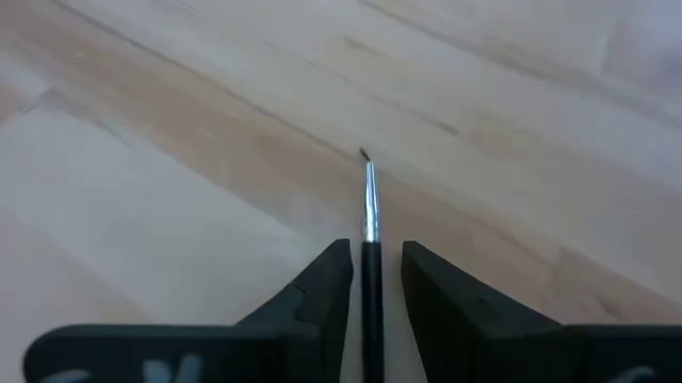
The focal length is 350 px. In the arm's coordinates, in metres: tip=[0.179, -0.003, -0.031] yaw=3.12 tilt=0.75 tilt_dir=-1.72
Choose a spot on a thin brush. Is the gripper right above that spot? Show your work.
Thin brush: at (369, 213)
Where the gripper would land: (375, 251)
Offset right in the image ≈ -0.003 m
Offset up in the image ≈ 0.010 m
Image right, in the arm's axes = (cos(yaw), sin(yaw)) = (cos(3.12), sin(3.12)) = (-1.000, 0.022)
Image up, in the arm's axes = (-sin(yaw), cos(yaw)) = (-0.022, -1.000)
Move = offset right × image right + offset up × image up = -0.003 × (-1.000, 0.022) + 0.010 × (-0.022, -1.000) = (0.003, -0.010) m
Target = tip + move = (0.179, -0.003) + (0.003, -0.010) = (0.182, -0.013) m
Distance to move = √(0.003² + (-0.010)²) = 0.010 m
Lined up (within 0.02 m)? 0.010 < 0.02, so yes
